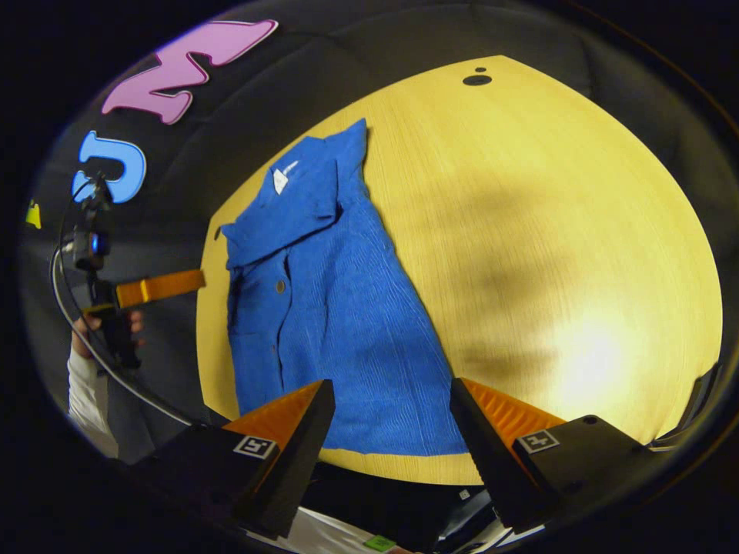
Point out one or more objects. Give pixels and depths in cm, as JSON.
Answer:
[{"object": "table", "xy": [558, 269], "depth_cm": 16.7}]

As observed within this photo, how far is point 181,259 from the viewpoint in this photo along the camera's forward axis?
2.461 feet

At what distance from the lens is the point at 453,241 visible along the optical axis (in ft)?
0.771

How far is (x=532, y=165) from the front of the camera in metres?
0.196

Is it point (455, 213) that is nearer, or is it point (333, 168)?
point (455, 213)

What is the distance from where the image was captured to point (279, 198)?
0.474 metres

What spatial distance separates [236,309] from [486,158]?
19.89 inches

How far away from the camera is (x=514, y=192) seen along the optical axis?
0.205 metres

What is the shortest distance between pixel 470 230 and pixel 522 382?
6.71 inches

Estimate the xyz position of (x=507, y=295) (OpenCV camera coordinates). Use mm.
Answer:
(121, 17, 191)

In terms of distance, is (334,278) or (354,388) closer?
(354,388)

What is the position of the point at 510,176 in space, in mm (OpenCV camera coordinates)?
(148, -122, 209)

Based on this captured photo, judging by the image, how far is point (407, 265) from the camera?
0.852 feet

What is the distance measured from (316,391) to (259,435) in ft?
0.181

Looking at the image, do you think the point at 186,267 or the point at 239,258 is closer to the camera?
the point at 239,258

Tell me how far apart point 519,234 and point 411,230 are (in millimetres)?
118

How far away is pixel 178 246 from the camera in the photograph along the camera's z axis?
2.426 feet

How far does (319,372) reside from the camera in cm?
27.4
